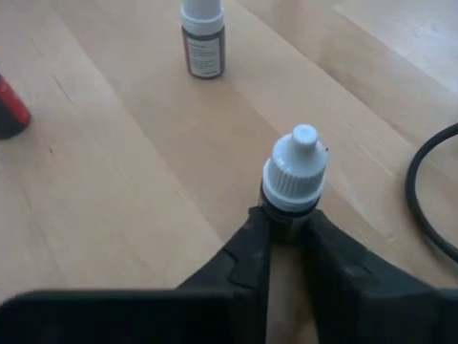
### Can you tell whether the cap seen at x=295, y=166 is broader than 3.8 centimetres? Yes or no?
no

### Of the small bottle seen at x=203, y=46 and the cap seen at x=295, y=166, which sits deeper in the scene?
the small bottle

